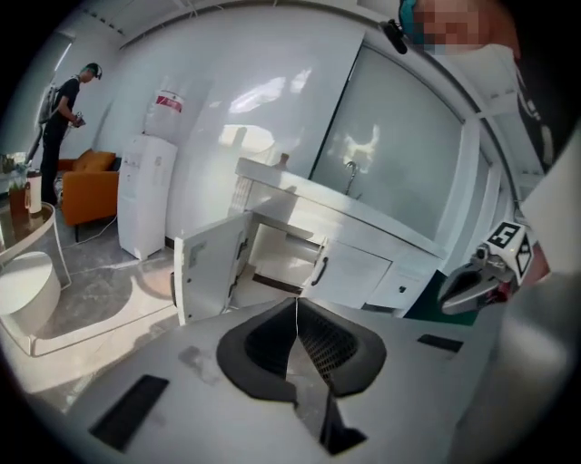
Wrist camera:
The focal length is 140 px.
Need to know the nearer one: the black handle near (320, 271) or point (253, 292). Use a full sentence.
For the black handle near (320, 271) versus point (253, 292), closer to the camera is the black handle near (320, 271).
